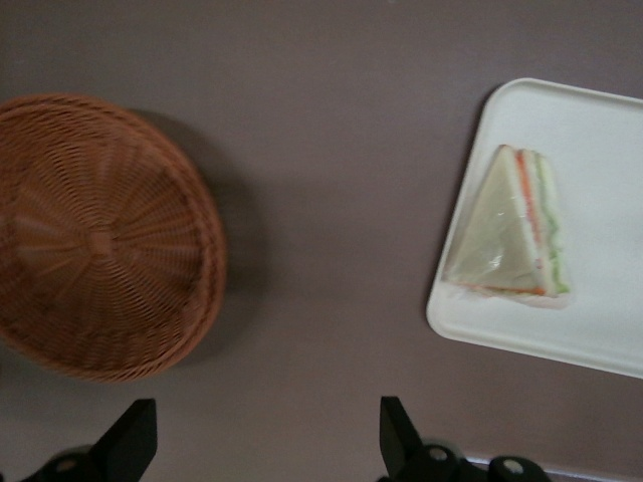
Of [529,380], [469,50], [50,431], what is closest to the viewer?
[469,50]

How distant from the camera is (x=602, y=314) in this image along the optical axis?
1.333 ft

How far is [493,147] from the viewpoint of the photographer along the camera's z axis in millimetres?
370

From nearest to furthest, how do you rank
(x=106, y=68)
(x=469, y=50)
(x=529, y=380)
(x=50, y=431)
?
(x=469, y=50) → (x=106, y=68) → (x=529, y=380) → (x=50, y=431)

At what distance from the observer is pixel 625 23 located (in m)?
0.34

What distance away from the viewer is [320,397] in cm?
46.5

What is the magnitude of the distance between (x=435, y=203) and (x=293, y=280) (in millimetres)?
170

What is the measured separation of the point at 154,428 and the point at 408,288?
32.1 cm

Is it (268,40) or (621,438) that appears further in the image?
(621,438)

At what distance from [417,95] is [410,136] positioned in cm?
3.7

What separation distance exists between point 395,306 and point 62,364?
0.36m

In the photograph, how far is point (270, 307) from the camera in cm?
43.8

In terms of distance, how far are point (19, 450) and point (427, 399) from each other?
54.7 centimetres

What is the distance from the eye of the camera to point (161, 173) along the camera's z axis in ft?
1.28

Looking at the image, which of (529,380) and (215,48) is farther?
(529,380)

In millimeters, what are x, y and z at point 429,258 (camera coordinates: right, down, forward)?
(110, 13, 408)

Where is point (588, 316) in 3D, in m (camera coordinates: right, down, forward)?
(0.279, 0.075, 0.408)

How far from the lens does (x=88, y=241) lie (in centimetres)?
41.9

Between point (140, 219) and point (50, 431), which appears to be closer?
point (140, 219)

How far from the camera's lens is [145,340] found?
0.43 metres

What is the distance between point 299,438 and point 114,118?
41.0 cm

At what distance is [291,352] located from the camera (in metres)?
0.45

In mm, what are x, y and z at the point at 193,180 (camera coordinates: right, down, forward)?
(-117, -59, 350)
